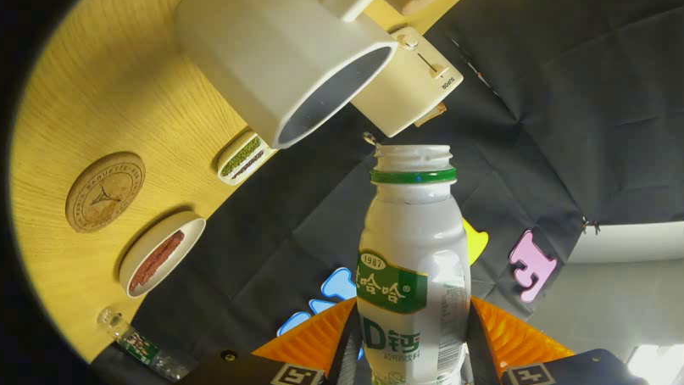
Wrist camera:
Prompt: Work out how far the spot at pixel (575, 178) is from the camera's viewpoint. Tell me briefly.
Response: Maybe 36.1 inches.

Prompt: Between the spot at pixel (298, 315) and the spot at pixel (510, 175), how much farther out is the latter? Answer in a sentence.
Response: It's 7.9 inches farther away.

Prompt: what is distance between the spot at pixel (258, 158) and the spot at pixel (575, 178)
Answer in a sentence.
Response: They're about 49.3 inches apart.

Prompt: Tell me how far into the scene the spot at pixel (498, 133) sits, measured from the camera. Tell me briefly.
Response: Estimated at 37.2 inches.

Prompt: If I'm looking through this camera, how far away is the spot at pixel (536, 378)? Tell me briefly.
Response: Estimated at 1.9 inches.

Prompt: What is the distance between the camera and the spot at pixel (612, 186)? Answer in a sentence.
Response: The depth is 30.7 inches.

